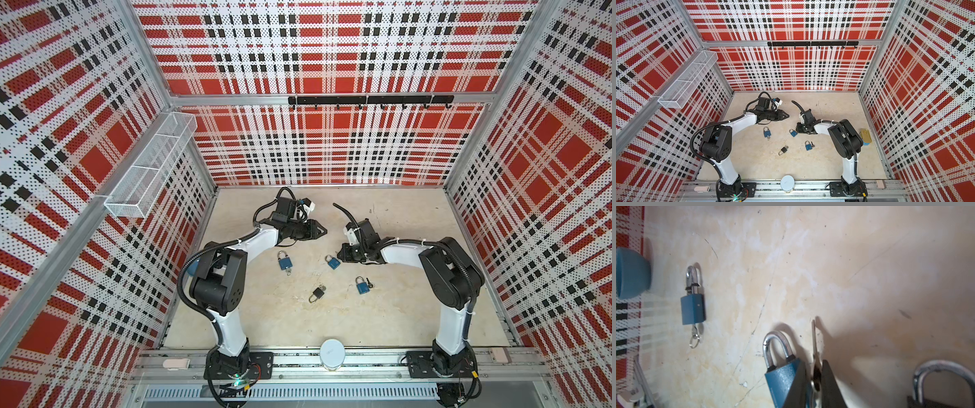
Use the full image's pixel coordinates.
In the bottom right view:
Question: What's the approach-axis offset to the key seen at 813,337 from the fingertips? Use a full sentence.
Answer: Ignoring sideways offset, the key seen at 813,337 is ahead of the fingertips along the gripper's axis by 2.0 centimetres.

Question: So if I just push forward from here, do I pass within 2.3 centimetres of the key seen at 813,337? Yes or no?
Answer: Yes.

